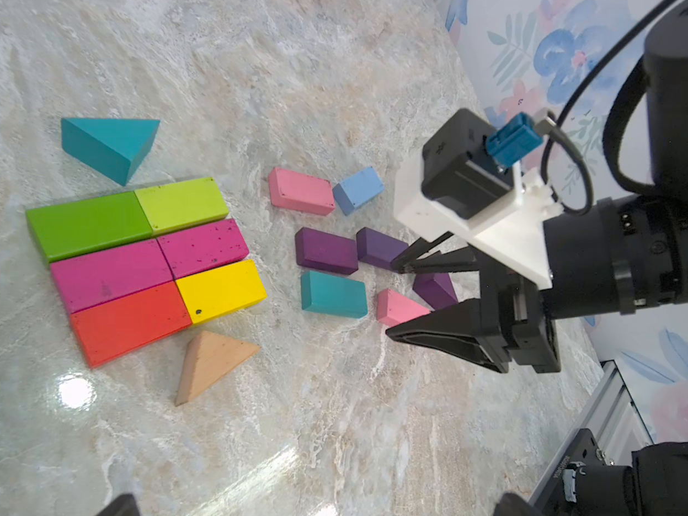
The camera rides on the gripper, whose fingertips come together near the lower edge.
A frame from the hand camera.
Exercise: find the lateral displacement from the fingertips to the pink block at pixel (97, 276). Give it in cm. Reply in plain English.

The left/right gap between the gripper fingers and the pink block at pixel (97, 276) measures 12.9 centimetres to the left.

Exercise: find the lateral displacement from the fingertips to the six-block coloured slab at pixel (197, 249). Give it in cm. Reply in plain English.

The left/right gap between the gripper fingers and the six-block coloured slab at pixel (197, 249) measures 8.5 centimetres to the left.

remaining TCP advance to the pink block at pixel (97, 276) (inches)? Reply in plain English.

For the fingertips to be even with the pink block at pixel (97, 276), the arm must advance 5.4 inches.

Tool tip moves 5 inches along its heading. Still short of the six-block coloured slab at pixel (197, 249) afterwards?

Yes.

